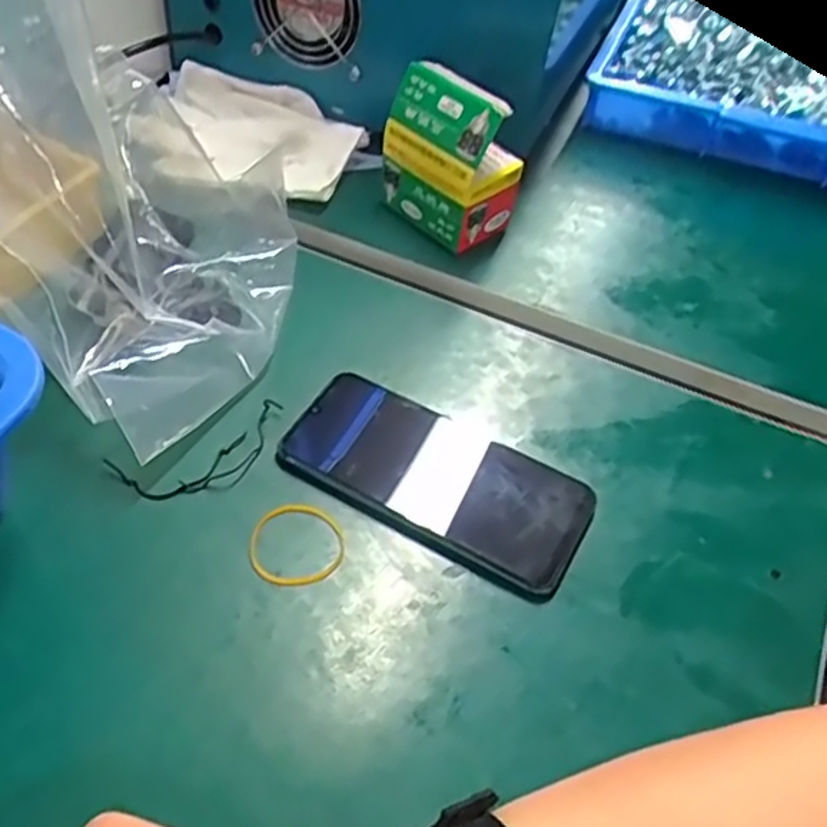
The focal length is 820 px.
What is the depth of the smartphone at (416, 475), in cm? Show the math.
Opposite edges: (300, 415), (576, 553)
Real size parallel to the image plane ≈ 15.9 cm
Size in the image = √((576 − 300)² + (553 − 415)²) = 309 px
Distance from the camera = focal length × real size / size in the image = 820 × 15.9 / 309 = 42.2 cm
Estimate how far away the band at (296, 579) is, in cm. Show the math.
Opposite edges: (248, 545), (345, 545)
Real size parallel to the image plane ≈ 4.8 cm
Size in the image = 345 − 248 = 97 px
Distance from the camera = focal length × real size / size in the image = 820 × 4.8 / 97 = 40.6 cm
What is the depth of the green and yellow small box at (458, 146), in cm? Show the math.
Opposite edges: (454, 71), (454, 253)
Real size parallel to the image plane ≈ 12.0 cm
Size in the image = 253 − 71 = 182 px
Distance from the camera = focal length × real size / size in the image = 820 × 12.0 / 182 = 54.1 cm
